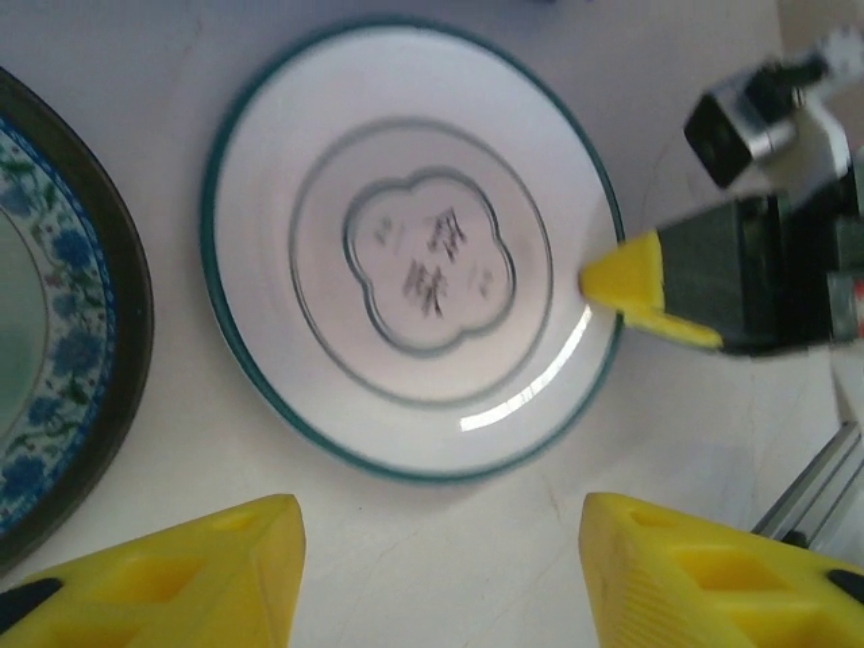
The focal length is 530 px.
For the white green-lined plate near (409, 205) to get to the dark teal patterned plate near (76, 303), it must be dragged across the image to the left.
the white green-lined plate near (409, 205) is the destination; in depth from the camera, the dark teal patterned plate near (76, 303) goes farther
Sliding the dark teal patterned plate near (76, 303) over to the white green-lined plate near (409, 205) would move it in the image in this vertical direction: up.
